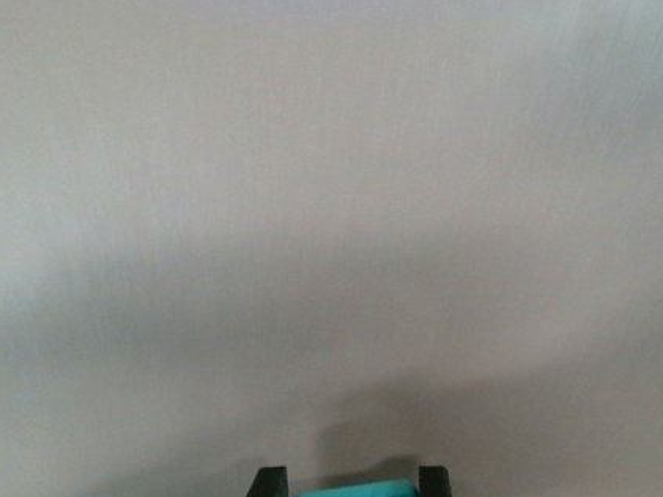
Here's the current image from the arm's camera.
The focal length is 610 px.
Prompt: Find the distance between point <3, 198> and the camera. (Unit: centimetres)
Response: 18.2 cm.

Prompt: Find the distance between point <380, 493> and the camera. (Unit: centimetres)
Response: 14.1 cm.

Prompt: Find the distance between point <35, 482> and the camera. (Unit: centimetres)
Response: 19.4 cm.

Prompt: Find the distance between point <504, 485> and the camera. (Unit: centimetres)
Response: 16.7 cm.

